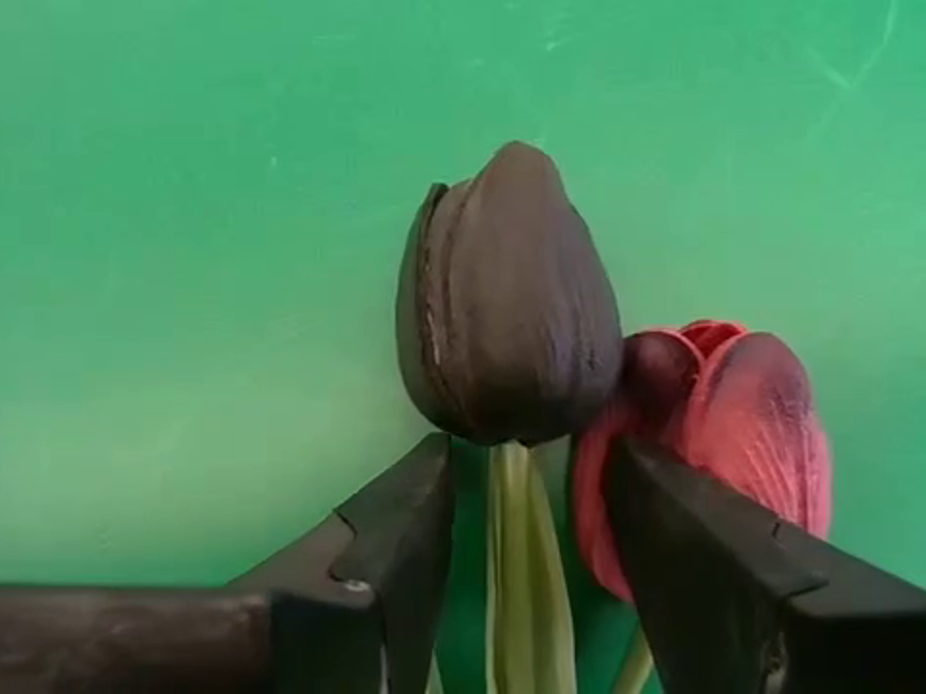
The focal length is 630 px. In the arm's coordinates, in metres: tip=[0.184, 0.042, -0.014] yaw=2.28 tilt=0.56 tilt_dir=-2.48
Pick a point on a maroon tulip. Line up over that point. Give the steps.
Maroon tulip: pixel (508, 299)
Spot straight below the gripper: (514, 463)
Offset right in the image ≈ -0.004 m
Offset up in the image ≈ 0.020 m
Image right, in the arm's axes = (cos(yaw), sin(yaw)) = (cos(2.28), sin(2.28)) = (-0.651, 0.759)
Image up, in the arm's axes = (-sin(yaw), cos(yaw)) = (-0.759, -0.651)
Move = offset right * image right + offset up * image up = -0.004 * (-0.651, 0.759) + 0.020 * (-0.759, -0.651) = (-0.013, -0.016) m
Goal = tip + move = (0.184, 0.042) + (-0.013, -0.016) = (0.171, 0.026) m
Distance to move = sqrt((-0.013)^2 + (-0.016)^2) = 0.021 m
Lined up already (within 0.02 m)? 0.021 >= 0.02, so no
